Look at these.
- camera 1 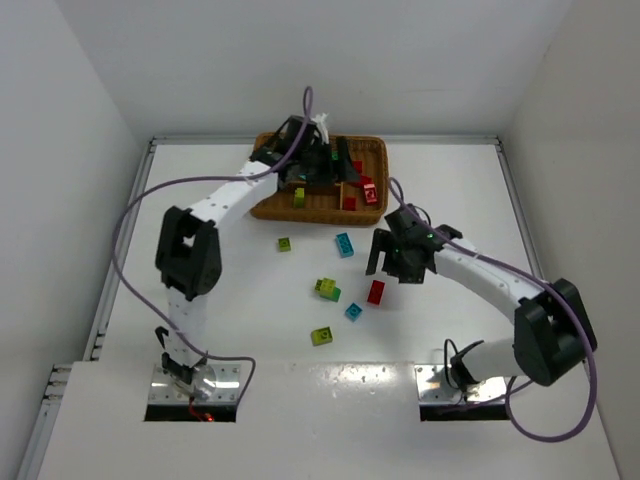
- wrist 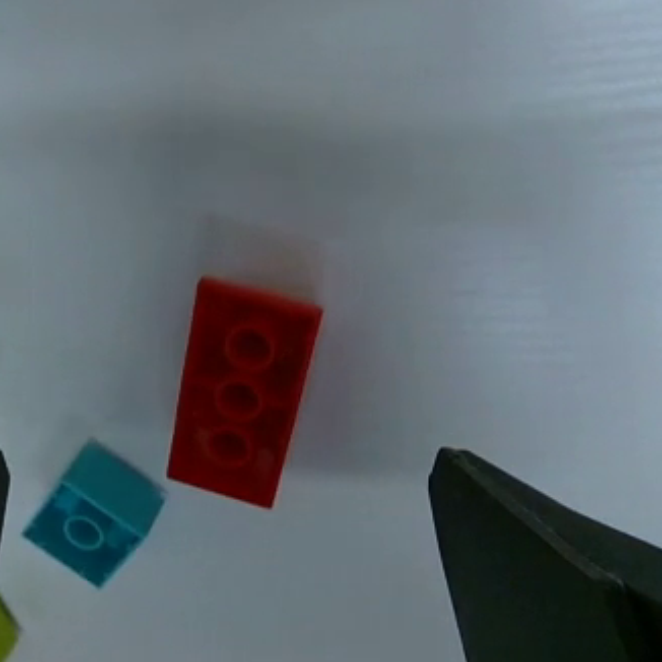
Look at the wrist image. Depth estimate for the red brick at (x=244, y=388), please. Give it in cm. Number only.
21.1
